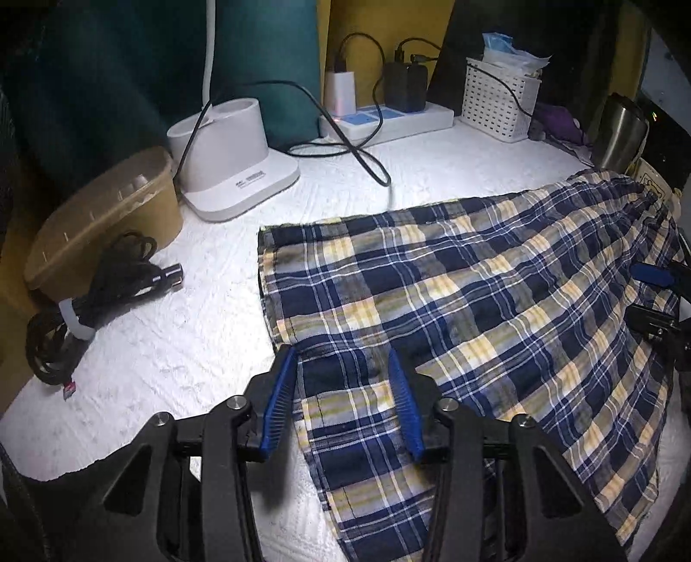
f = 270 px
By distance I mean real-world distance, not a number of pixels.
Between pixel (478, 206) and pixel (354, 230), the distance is 104 mm.
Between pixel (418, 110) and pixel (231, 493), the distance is 385 mm.
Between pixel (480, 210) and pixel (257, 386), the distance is 189 mm.
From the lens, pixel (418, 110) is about 280 mm away.
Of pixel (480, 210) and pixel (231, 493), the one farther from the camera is pixel (480, 210).
